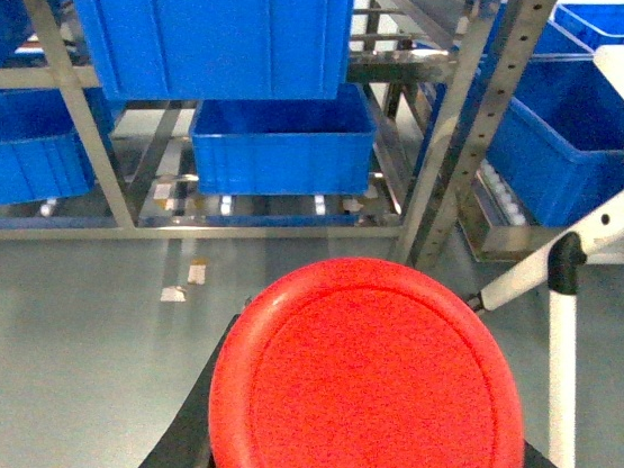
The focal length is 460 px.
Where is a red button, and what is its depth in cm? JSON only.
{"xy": [365, 383], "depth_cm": 6.2}
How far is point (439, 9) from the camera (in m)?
0.930
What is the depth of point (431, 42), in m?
0.858
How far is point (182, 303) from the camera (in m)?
1.237
